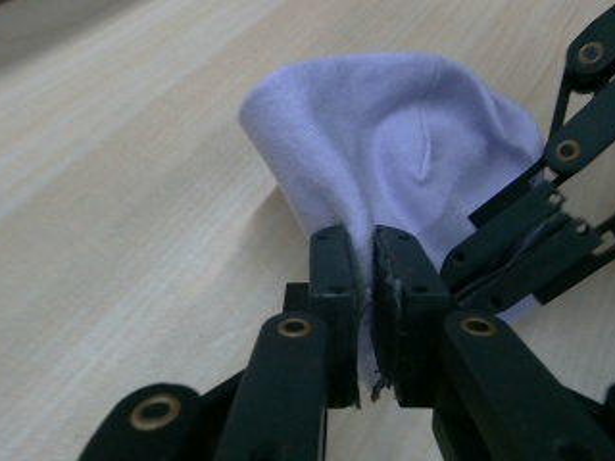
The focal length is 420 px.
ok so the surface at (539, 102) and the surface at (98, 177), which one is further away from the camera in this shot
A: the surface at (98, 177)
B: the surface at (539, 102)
B
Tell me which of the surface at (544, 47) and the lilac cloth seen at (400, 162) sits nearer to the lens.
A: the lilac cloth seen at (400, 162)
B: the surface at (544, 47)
A
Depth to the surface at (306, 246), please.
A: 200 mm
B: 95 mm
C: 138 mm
C
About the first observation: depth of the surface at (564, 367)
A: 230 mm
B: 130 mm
B
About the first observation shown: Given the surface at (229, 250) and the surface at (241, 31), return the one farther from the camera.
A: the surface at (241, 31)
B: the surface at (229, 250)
A
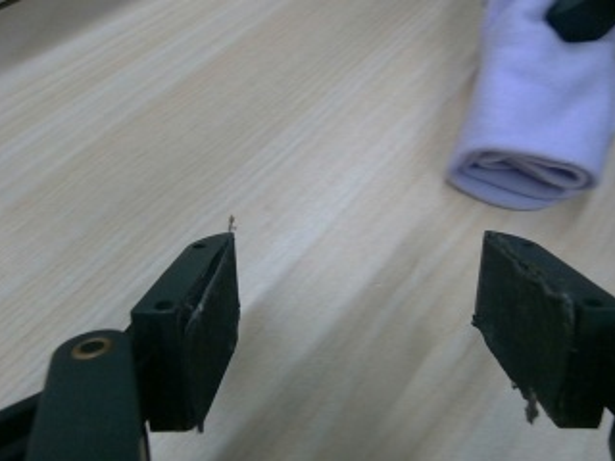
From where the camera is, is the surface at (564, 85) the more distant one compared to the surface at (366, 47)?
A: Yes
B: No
B
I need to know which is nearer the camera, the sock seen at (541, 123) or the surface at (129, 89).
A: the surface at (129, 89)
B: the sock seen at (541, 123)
B
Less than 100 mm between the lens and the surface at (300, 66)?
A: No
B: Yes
A
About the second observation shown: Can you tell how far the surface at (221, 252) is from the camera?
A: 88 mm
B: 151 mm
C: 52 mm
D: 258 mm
A
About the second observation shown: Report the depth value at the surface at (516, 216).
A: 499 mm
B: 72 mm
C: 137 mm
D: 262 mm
C
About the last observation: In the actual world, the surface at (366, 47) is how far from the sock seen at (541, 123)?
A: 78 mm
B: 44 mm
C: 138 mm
A
